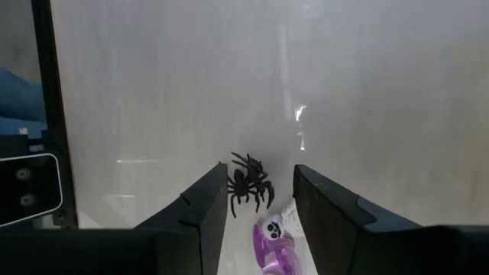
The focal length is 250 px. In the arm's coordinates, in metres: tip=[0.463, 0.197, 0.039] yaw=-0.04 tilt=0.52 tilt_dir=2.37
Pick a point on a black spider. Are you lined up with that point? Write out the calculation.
Black spider: at (257, 175)
Where the gripper would land: (284, 168)
Error right in the picture ≈ -0.016 m
Error up in the picture ≈ -0.005 m
Picture right, in the arm's axes = (cos(yaw), sin(yaw)) = (cos(-0.04), sin(-0.04)) = (0.999, -0.040)
Picture up, in the arm's axes = (-sin(yaw), cos(yaw)) = (0.040, 0.999)
Move = error right · picture right + error up · picture up = -0.016 · (0.999, -0.040) + (-0.005) · (0.040, 0.999) = (-0.016, -0.004) m
Target = tip + move = (0.463, 0.197) + (-0.016, -0.004) = (0.447, 0.193) m
Distance to move = √((-0.016)² + (-0.004)²) = 0.016 m
Lined up (within 0.02 m)? 0.016 < 0.02, so yes
